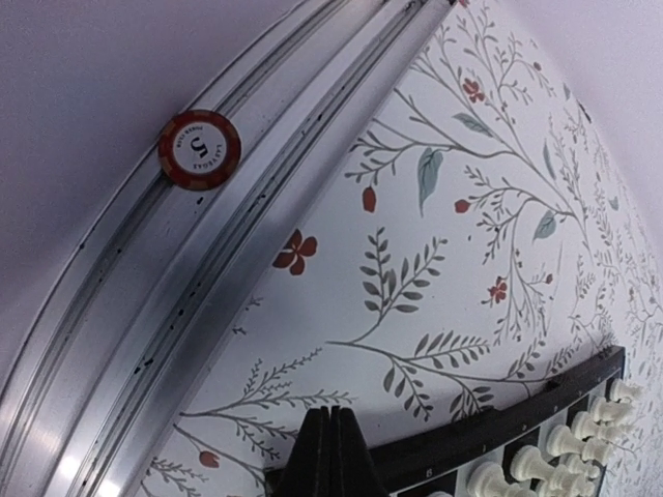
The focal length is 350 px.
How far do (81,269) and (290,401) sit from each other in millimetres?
104

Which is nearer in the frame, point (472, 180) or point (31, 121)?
point (31, 121)

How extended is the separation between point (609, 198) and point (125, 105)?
34.5cm

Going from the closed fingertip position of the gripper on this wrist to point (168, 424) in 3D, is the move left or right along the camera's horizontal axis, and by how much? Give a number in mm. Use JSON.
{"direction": "left", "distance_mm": 54}

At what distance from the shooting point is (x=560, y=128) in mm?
209

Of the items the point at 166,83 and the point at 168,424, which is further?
the point at 166,83

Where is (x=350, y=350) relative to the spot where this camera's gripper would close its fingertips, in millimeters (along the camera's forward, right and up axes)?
(34, 8, 12)

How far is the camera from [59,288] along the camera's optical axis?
4.81 inches

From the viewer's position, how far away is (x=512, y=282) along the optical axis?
0.551ft

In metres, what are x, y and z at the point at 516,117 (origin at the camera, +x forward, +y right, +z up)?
(0.184, 0.114, 0.076)

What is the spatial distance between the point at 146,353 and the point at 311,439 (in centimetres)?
7.3

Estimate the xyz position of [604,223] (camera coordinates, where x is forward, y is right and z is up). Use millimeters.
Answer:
(227, 225, 17)

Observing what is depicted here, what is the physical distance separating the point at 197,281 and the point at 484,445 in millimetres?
141

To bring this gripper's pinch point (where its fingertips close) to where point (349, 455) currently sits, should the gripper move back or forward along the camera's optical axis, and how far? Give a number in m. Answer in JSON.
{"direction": "back", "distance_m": 0.025}

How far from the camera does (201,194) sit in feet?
0.509

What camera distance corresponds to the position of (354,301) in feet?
0.427

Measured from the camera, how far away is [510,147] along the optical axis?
0.178 metres

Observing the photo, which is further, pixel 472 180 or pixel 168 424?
pixel 472 180

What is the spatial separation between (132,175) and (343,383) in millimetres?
127

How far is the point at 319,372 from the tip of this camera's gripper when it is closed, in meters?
0.029

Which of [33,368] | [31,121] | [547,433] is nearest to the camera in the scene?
[31,121]

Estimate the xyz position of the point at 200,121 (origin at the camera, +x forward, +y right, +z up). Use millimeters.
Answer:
(155, -61, 58)

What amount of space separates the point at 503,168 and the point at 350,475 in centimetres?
16.9

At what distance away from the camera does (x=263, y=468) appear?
110 millimetres

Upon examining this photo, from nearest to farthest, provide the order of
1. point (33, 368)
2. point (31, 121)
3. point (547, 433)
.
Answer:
point (31, 121) < point (33, 368) < point (547, 433)

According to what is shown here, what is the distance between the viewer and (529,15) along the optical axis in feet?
0.688

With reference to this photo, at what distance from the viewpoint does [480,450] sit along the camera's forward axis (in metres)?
0.130
